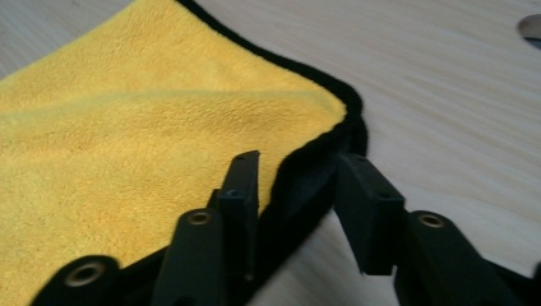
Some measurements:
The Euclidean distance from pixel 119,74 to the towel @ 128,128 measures 4.8 centimetres.
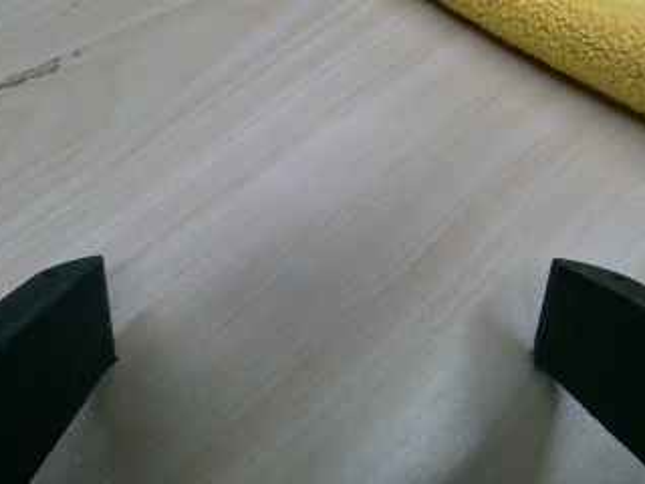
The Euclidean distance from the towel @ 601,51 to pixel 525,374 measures 9.5 centimetres.
